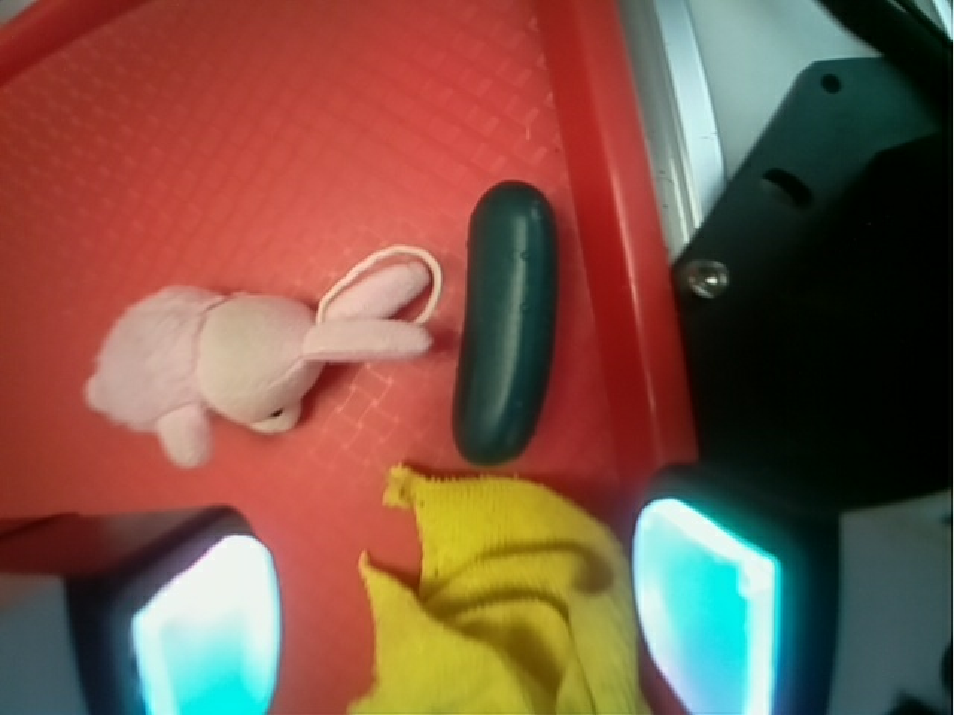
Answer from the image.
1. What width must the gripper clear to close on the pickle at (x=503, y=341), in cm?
2.3 centimeters
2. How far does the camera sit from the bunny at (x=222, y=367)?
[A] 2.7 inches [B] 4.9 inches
[B] 4.9 inches
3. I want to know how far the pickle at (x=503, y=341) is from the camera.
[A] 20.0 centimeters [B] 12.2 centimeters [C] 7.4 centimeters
[B] 12.2 centimeters
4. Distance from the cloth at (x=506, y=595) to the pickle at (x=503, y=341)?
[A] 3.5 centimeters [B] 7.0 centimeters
[B] 7.0 centimeters
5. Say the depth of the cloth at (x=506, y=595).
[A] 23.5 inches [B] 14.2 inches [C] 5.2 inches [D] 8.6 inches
[C] 5.2 inches
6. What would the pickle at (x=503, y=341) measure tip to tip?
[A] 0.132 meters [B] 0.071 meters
[B] 0.071 meters
